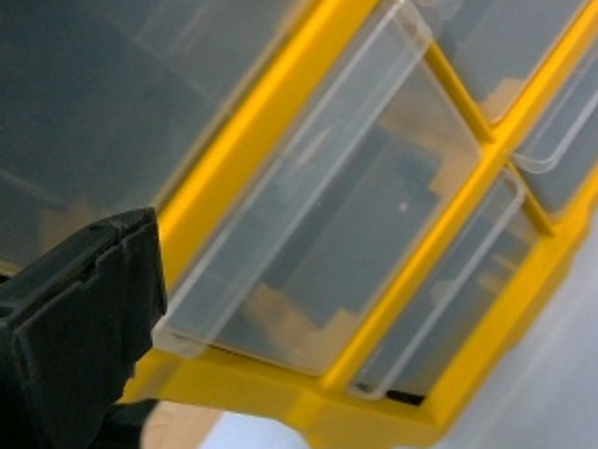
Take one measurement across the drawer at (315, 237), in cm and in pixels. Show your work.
Actual span ≈ 11.1 cm
Endpoints: (233, 350), (434, 77)
Apparent span = √((434 − 233)² + (350 − 77)²) = 339 px
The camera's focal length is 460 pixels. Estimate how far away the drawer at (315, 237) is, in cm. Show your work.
Depth = focal length × actual span / apparent span = 460 × 11.1 / 339 = 15.1 cm
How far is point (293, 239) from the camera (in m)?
0.143
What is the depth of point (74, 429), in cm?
6.3
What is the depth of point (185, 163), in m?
0.115
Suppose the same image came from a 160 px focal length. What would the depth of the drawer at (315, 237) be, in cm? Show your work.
Depth = focal length × actual span / apparent span = 160 × 11.1 / 339 = 5.2 cm
